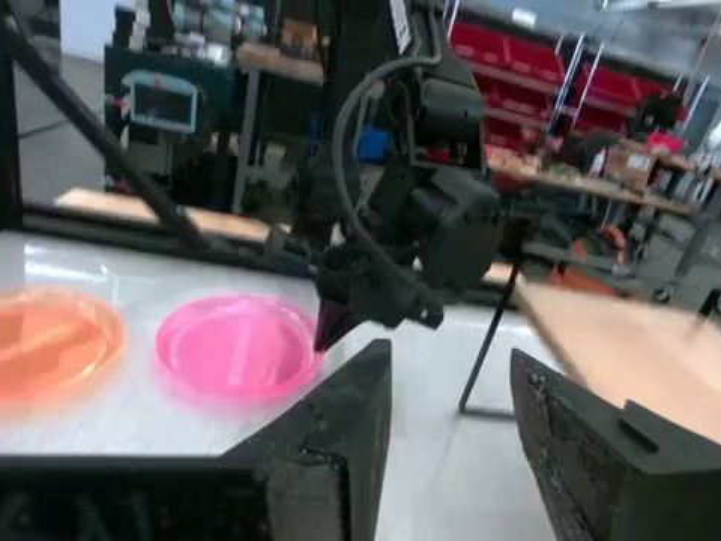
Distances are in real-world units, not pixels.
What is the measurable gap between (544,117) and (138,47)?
2.81m

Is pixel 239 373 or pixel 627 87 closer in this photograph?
pixel 239 373

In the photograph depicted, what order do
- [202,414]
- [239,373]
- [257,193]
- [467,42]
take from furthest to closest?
1. [467,42]
2. [257,193]
3. [239,373]
4. [202,414]

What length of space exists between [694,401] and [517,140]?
11.027ft

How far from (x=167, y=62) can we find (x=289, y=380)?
7.465 feet

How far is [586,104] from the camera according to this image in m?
3.77

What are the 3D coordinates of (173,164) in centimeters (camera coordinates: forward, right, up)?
(253.5, -94.2, 53.7)

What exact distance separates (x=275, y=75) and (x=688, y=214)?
2787 mm

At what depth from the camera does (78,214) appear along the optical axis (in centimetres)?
63.9

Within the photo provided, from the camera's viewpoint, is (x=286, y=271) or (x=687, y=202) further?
(x=687, y=202)

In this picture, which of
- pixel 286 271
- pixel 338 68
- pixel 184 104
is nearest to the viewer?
pixel 338 68

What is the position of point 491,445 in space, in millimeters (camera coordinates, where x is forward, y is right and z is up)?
(427, 119, -157)

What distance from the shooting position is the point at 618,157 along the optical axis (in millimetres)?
3238

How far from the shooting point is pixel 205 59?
2342 mm

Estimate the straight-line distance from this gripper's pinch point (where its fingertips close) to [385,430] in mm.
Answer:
24

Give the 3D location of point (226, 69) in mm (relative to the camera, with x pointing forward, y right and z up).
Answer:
(2321, -624, 939)

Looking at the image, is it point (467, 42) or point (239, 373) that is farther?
point (467, 42)

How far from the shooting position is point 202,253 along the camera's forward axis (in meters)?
0.62

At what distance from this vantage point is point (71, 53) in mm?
4371

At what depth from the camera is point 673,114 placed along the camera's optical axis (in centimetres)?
353.1

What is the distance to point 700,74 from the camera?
434.4 cm

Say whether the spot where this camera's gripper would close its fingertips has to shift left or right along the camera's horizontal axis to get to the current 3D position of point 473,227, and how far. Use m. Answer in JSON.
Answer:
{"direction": "right", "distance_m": 0.060}

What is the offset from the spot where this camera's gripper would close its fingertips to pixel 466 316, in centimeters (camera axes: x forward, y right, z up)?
(53.2, 12.3, -4.2)

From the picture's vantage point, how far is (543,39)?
11.999 ft

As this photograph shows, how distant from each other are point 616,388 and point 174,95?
2.42 meters

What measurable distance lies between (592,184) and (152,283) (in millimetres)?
3033

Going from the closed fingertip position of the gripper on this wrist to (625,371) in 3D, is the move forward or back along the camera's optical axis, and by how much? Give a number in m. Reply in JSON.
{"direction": "forward", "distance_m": 0.193}
